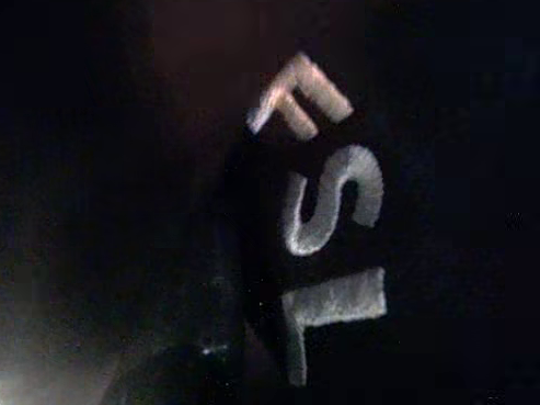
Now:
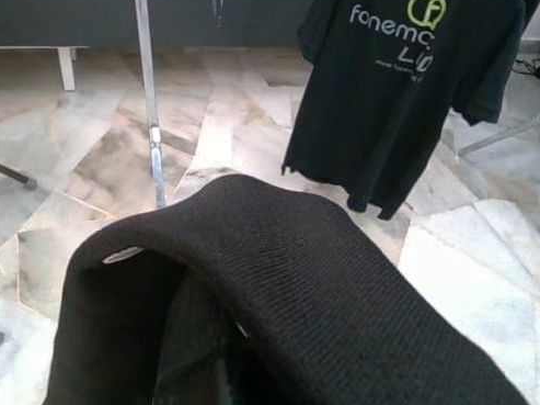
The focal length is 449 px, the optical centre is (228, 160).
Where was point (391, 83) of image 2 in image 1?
out of view
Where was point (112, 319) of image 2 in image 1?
moved
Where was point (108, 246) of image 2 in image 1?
on the gripper
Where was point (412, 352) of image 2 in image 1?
on the gripper
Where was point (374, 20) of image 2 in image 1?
out of view
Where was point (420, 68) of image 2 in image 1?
out of view
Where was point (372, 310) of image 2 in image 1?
on the gripper
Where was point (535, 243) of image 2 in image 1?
out of view
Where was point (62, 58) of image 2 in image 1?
out of view
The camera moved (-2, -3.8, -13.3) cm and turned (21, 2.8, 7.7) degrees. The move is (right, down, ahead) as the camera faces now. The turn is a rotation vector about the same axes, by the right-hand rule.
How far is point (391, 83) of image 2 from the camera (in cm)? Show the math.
In image 1: out of view, so can't triangulate
Estimated depth ≈ 93.8 cm
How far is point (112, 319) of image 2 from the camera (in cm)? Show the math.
In image 1: it moved, so can't triangulate
Estimated depth ≈ 9.0 cm
